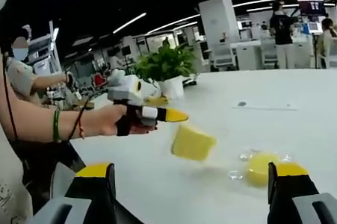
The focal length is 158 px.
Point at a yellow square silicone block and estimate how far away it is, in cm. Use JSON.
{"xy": [192, 142], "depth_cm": 33.4}
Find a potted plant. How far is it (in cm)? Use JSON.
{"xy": [167, 65], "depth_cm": 85.7}
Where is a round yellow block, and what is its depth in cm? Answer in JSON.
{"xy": [257, 168], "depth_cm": 30.3}
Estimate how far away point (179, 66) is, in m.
0.91
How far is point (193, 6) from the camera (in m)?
5.37
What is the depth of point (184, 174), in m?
0.39
